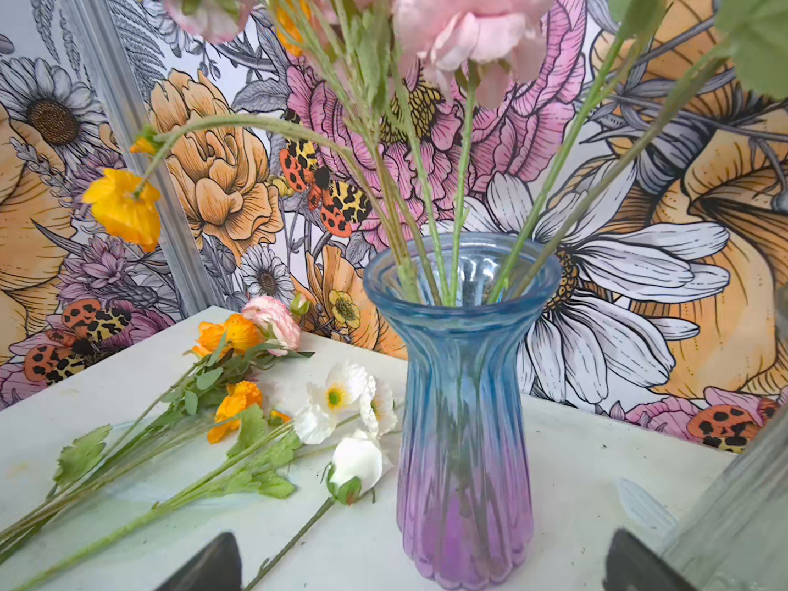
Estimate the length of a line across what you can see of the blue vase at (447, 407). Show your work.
Physical span ≈ 23.2 cm
Edge pixels: (429, 578), (466, 233)
Span in the image = √((466 − 429)² + (578 − 233)²) = 347 px
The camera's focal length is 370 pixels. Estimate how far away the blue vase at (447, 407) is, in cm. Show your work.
Distance from the camera = focal length × physical span / span in the image = 370 × 23.2 / 347 = 24.7 cm
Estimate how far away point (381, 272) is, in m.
0.198
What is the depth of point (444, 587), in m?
0.273
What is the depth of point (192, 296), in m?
0.728
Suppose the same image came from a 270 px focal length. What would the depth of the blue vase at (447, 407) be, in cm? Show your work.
Distance from the camera = focal length × physical span / span in the image = 270 × 23.2 / 347 = 18.1 cm
